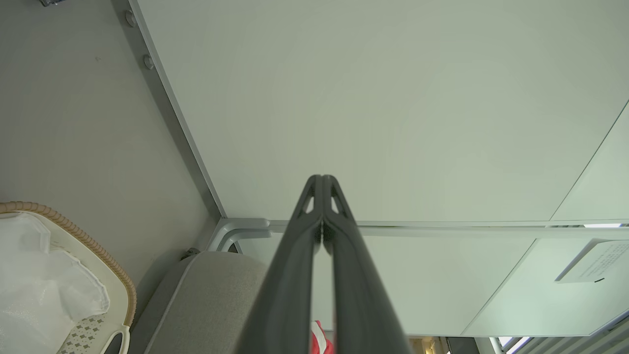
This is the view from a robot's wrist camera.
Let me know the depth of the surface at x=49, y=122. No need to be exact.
0.33 meters
